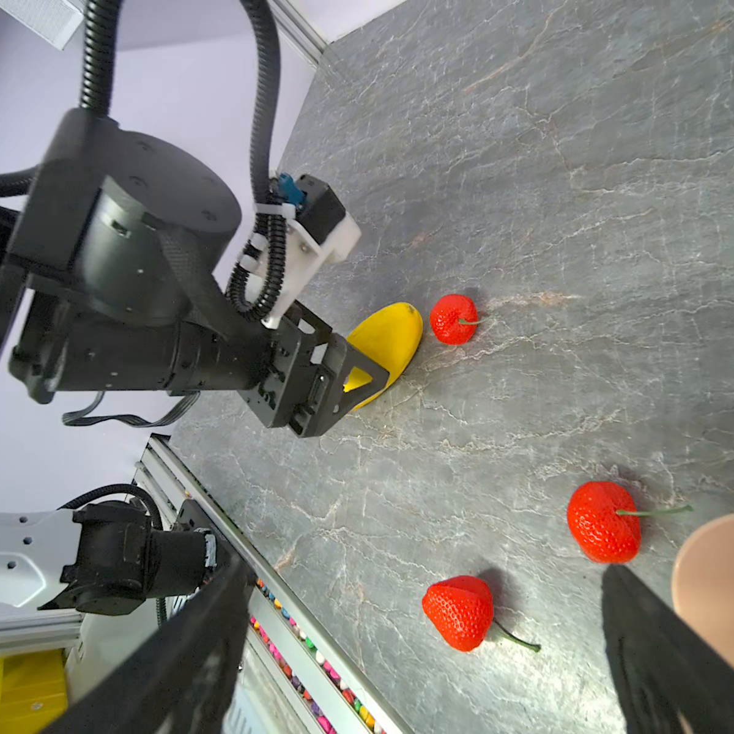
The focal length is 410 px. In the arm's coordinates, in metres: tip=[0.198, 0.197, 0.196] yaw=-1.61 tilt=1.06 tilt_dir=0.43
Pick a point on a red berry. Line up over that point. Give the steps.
Red berry: at (455, 309)
Where the gripper would land: (625, 567)
Offset right in the picture ≈ -0.086 m
Offset up in the picture ≈ 0.171 m
Picture right, in the arm's axes = (cos(yaw), sin(yaw)) = (cos(-1.61), sin(-1.61)) = (-0.039, -0.999)
Picture up, in the arm's axes = (-sin(yaw), cos(yaw)) = (0.999, -0.039)
Move = offset right * picture right + offset up * picture up = -0.086 * (-0.039, -0.999) + 0.171 * (0.999, -0.039) = (0.174, 0.079) m
Target = tip + move = (0.198, 0.197) + (0.174, 0.079) = (0.372, 0.276) m
Length of the move = sqrt(0.174^2 + 0.079^2) = 0.191 m
Lined up before moving (within 0.02 m)? 0.191 >= 0.02, so no
